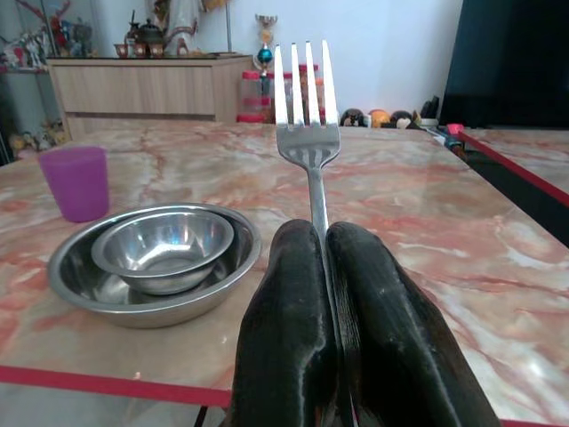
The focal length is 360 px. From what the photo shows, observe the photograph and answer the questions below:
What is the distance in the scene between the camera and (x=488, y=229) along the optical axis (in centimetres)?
45.5

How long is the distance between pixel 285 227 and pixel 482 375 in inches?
9.29

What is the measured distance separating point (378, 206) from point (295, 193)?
0.125 metres

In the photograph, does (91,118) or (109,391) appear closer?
(109,391)

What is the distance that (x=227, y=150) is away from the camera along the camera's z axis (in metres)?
0.781

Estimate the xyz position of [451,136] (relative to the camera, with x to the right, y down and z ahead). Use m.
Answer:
(0.615, -0.280, 1.345)

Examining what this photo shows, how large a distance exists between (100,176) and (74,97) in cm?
100.1

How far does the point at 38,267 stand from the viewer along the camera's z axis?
361mm

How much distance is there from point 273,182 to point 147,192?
19.8 cm

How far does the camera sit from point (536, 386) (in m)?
0.245

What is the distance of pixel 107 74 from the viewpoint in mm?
1190

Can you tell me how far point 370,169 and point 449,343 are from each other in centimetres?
63.6

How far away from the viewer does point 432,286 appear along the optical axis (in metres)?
0.343

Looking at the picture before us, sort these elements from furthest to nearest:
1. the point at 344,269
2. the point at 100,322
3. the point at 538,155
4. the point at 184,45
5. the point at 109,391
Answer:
the point at 184,45 > the point at 538,155 > the point at 100,322 > the point at 109,391 > the point at 344,269

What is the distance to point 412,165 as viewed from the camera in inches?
27.75

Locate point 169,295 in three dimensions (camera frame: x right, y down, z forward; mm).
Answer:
(-98, 70, 304)

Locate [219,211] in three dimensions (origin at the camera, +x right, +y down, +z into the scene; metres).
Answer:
(-0.068, -0.001, 0.371)

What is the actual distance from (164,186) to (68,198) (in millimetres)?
159

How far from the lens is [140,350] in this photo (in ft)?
0.867

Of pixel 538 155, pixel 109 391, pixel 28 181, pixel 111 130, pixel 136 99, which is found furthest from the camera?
pixel 136 99

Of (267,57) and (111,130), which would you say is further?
(267,57)

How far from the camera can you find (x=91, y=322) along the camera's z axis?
29.0 centimetres

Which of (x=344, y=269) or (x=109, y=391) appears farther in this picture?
(x=109, y=391)
